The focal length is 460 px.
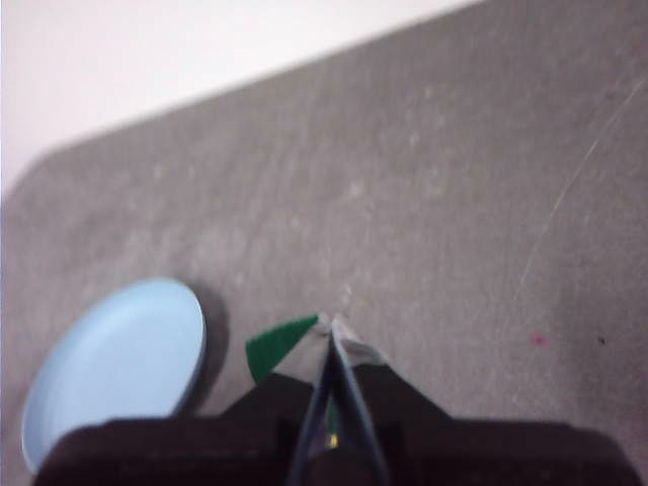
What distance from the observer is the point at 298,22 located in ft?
2.313

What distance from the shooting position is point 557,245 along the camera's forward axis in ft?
1.157

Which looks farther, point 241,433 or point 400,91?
point 400,91

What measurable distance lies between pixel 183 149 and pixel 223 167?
0.422ft

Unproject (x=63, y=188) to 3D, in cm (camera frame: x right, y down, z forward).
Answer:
(-47.9, -9.4, 81.7)

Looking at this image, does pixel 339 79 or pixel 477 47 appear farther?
pixel 339 79

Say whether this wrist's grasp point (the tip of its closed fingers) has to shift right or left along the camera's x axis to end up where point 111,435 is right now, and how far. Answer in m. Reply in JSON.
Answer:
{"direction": "left", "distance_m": 0.026}

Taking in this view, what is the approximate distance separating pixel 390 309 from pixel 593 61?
13.06 inches

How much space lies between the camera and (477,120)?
0.479 metres

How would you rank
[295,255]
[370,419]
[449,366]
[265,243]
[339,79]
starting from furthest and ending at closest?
[339,79]
[265,243]
[295,255]
[449,366]
[370,419]

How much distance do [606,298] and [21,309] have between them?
67.8 centimetres

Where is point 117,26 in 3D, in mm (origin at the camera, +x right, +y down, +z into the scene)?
(-349, -351, 747)

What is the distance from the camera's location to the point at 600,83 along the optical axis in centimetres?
43.8

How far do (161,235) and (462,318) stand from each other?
40.6 cm

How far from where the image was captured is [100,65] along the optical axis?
810 mm

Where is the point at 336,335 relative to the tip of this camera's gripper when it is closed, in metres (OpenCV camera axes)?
(0.001, -0.002, -0.017)

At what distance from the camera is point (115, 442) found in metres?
0.054

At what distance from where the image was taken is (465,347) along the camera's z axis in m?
0.333

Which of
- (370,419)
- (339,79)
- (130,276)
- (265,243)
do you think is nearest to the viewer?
(370,419)

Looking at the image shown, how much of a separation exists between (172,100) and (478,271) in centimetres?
69.8

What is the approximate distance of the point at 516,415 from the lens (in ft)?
0.959

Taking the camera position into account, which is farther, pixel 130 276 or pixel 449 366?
pixel 130 276

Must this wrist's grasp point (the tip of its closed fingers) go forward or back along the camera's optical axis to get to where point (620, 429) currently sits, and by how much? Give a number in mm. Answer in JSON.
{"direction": "forward", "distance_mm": 132}

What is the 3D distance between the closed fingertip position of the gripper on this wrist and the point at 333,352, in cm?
2.3

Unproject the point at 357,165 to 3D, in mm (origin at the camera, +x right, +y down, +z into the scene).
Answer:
(29, -86, 514)

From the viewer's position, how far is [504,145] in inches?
17.34

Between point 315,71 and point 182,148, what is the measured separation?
0.241 meters
